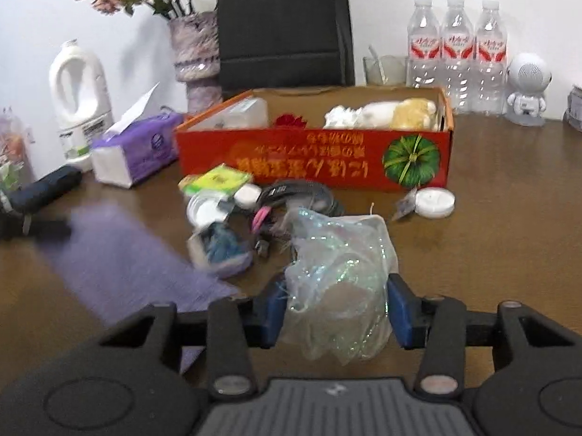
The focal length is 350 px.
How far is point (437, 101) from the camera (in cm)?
52.2
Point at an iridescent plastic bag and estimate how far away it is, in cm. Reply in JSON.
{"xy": [345, 257], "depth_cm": 13.9}
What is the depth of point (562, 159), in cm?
43.5
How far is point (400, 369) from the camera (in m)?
0.18
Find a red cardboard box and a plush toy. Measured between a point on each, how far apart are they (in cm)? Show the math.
Red cardboard box: pixel (334, 157), depth ≈ 37.2 cm
Plush toy: pixel (413, 114), depth ≈ 46.1 cm
Difference in the image plane ≈ 12.7 cm
Depth difference = 46.1 − 37.2 = 8.9 cm
Distance = √(difference in the image plane² + depth difference²) = √(12.7² + 8.9²) = 15.5 cm
